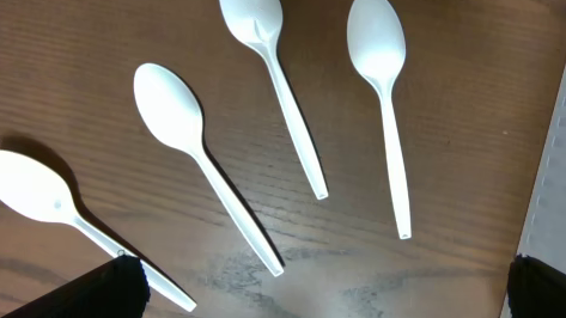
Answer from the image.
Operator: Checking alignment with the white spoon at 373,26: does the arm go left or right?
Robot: For the white spoon at 373,26, it's right.
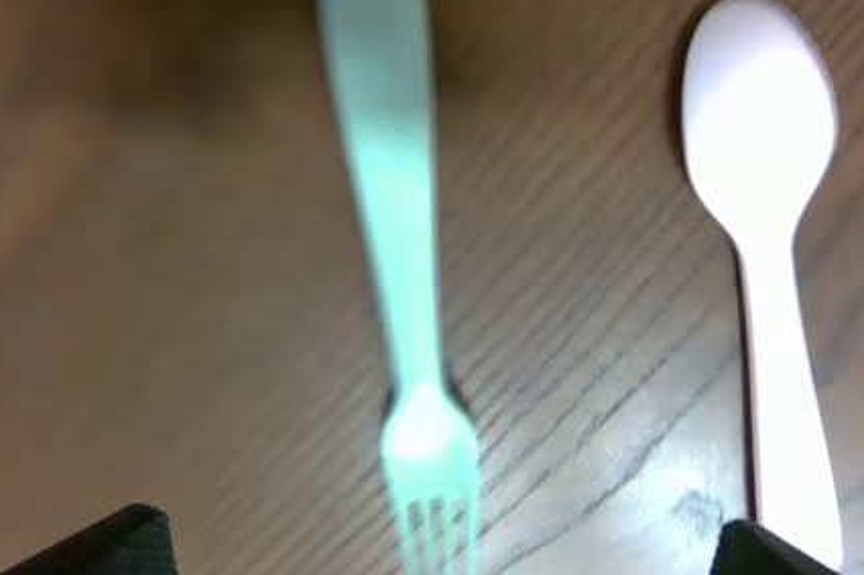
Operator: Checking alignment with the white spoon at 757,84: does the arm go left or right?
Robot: For the white spoon at 757,84, it's right.
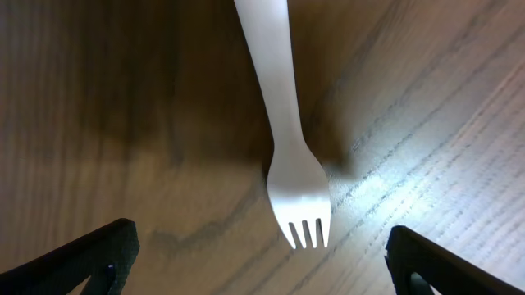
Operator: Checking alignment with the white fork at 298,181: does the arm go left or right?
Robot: For the white fork at 298,181, it's right.
